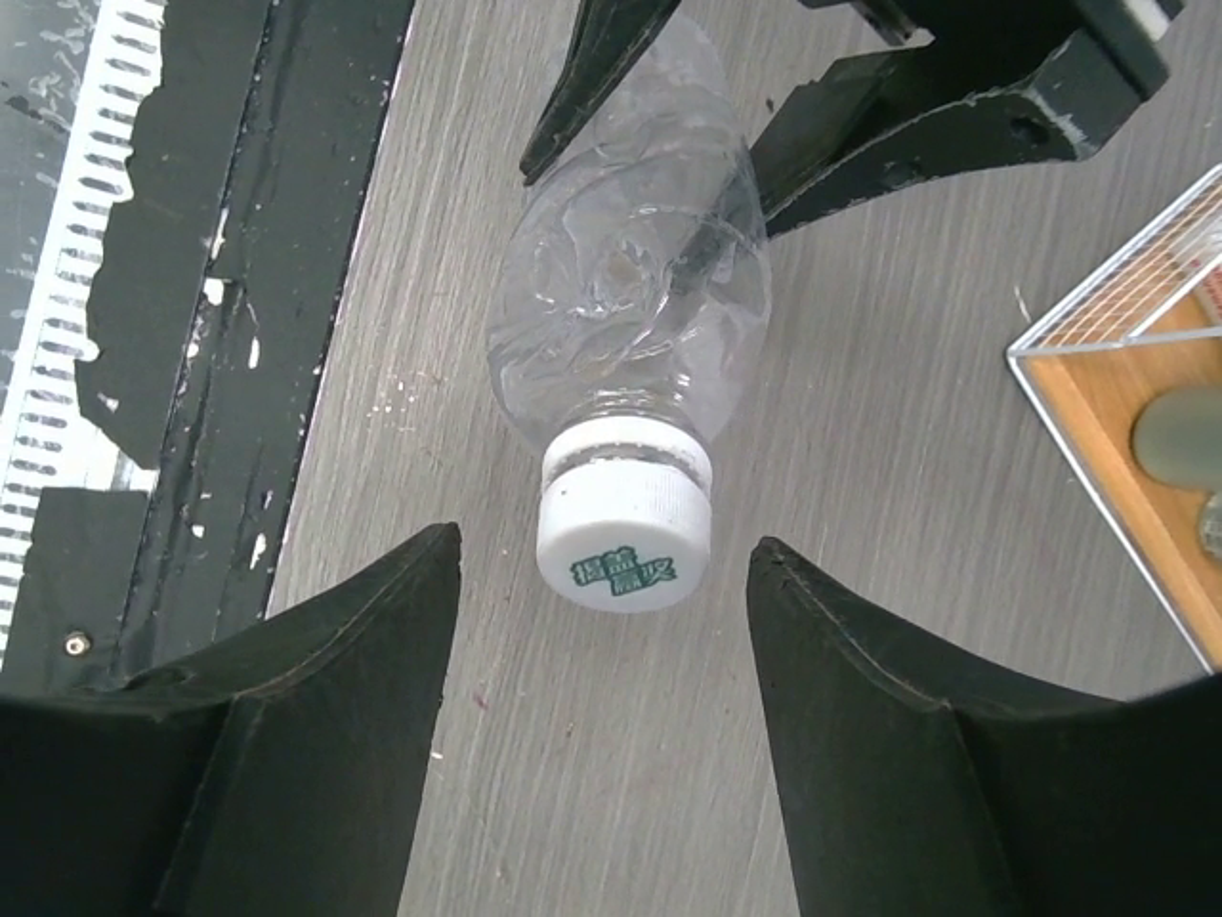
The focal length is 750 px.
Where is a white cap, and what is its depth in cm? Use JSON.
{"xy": [625, 524], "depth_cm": 11.9}
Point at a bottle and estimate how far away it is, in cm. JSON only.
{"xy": [634, 297], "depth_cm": 15.0}
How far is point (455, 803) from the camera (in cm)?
38.8
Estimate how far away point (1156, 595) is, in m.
0.47
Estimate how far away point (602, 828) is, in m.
0.41
